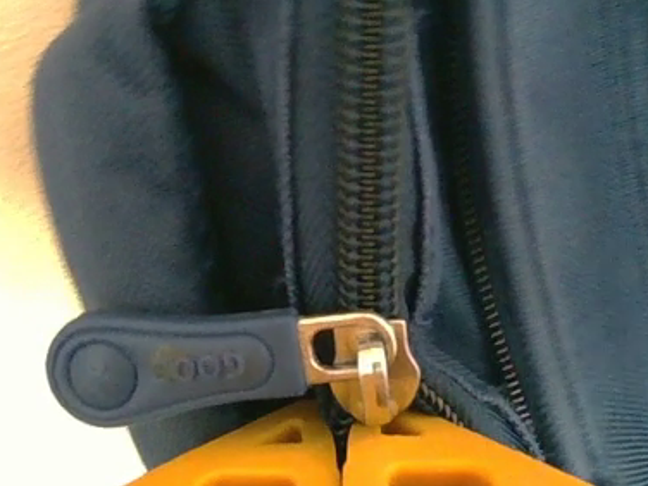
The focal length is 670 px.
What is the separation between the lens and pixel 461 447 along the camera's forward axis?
76mm

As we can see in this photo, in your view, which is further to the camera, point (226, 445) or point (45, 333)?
point (45, 333)

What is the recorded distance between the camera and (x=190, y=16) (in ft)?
0.292

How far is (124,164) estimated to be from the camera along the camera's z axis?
9.1 centimetres

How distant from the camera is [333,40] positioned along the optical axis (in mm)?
82

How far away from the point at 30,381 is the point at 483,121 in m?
0.097

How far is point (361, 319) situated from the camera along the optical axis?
8.1 centimetres

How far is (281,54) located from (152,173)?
0.080 feet

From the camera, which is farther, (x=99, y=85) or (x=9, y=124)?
(x=9, y=124)

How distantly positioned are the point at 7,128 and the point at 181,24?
0.150 ft

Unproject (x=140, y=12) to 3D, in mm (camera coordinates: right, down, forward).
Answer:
(-25, -31, 89)

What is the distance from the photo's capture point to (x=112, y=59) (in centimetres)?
9.0

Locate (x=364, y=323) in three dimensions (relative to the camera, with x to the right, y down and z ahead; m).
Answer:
(0.005, 0.009, 0.081)

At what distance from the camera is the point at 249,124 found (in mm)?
91

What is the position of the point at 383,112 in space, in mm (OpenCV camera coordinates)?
(7, -16, 82)

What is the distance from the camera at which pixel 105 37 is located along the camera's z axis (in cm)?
8.9

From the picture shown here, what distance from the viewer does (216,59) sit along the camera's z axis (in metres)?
0.090

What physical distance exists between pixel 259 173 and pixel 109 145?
0.069ft

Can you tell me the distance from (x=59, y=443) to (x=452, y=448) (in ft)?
0.291

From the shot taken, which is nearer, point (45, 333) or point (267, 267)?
point (267, 267)

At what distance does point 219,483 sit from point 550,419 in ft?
0.261
